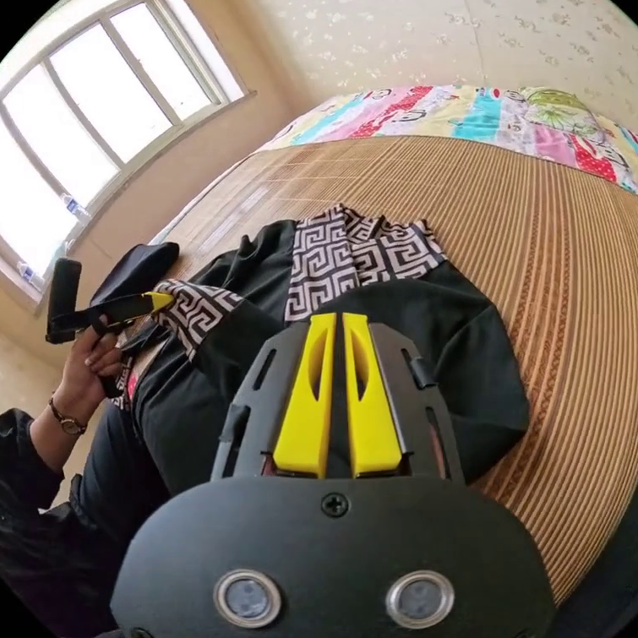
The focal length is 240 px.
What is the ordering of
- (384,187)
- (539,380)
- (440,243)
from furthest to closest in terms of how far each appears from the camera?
(384,187) > (440,243) > (539,380)

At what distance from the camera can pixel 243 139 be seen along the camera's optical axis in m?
1.264

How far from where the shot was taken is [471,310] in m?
0.223

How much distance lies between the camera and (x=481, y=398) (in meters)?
0.182

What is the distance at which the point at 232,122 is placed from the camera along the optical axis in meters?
1.170

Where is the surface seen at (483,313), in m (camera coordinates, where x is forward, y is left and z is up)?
(0.216, -0.175, 0.007)

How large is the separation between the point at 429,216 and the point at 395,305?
18.1 cm

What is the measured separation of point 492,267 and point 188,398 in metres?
0.454

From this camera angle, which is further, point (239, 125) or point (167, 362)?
point (239, 125)

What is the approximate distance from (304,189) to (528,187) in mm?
473

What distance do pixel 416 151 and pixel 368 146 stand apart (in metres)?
0.154

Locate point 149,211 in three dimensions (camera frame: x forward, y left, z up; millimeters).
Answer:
(1101, 979, 615)

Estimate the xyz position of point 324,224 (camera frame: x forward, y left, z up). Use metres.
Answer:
(0.381, -0.009, 0.158)

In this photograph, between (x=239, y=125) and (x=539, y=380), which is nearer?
(x=539, y=380)

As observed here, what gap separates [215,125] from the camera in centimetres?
112.1

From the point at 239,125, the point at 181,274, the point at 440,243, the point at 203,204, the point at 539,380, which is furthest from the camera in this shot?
the point at 239,125

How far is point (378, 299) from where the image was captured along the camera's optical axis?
0.265m

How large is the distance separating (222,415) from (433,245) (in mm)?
350

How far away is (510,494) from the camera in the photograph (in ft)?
0.417

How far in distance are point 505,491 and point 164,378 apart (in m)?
0.485

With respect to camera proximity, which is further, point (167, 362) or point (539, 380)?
point (167, 362)

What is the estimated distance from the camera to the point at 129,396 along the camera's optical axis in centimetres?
41.3

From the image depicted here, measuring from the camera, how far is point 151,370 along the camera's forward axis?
0.381 meters
